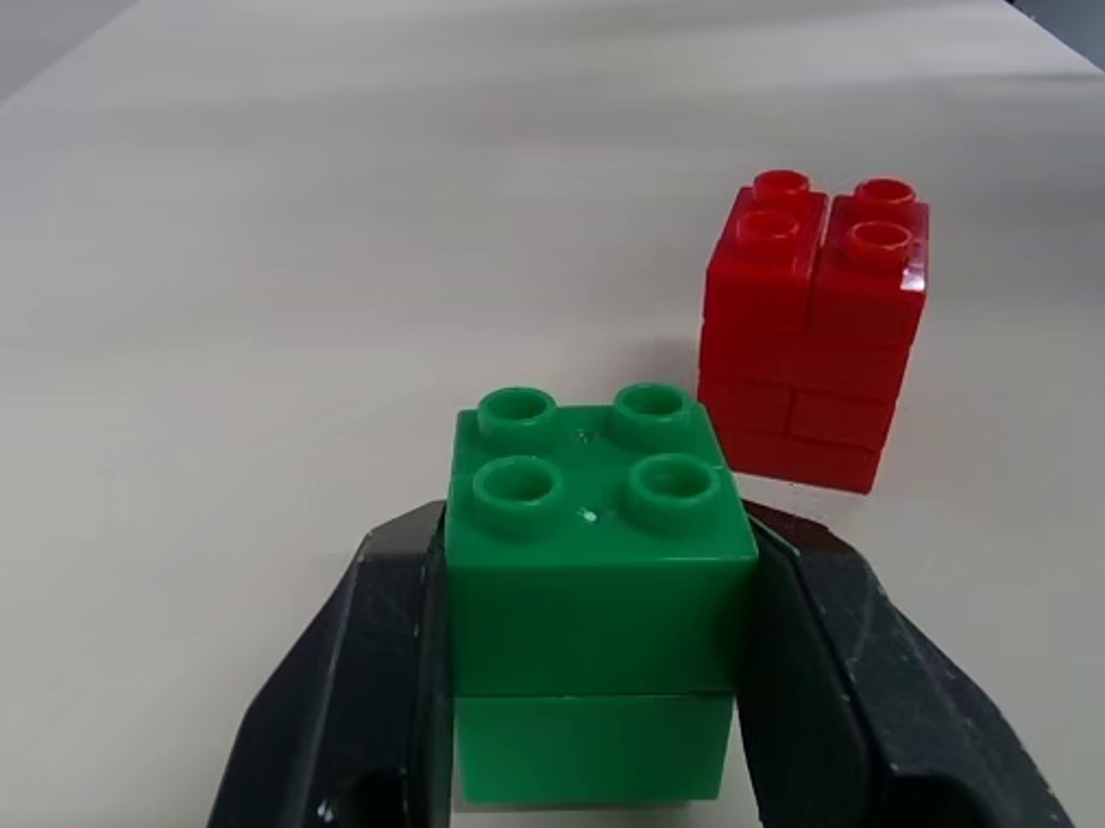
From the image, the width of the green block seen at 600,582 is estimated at 29 mm.
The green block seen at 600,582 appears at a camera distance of 81 mm.
